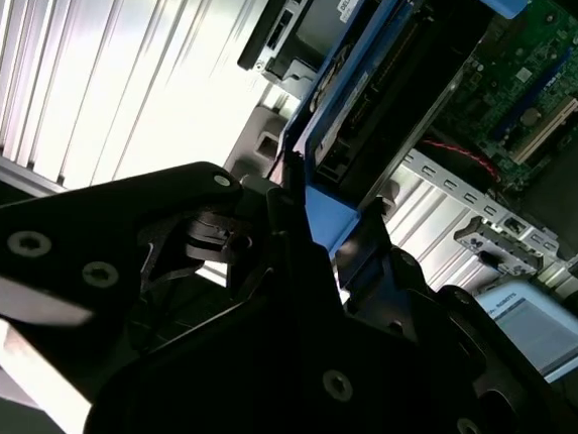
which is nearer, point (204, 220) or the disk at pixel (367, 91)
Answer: Point (204, 220).
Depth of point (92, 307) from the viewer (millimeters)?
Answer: About 63 mm.
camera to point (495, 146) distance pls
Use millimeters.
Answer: About 453 mm.
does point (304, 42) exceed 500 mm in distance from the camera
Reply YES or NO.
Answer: NO.
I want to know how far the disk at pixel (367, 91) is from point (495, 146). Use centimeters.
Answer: About 38.9 cm.
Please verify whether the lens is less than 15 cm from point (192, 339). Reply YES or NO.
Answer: YES.
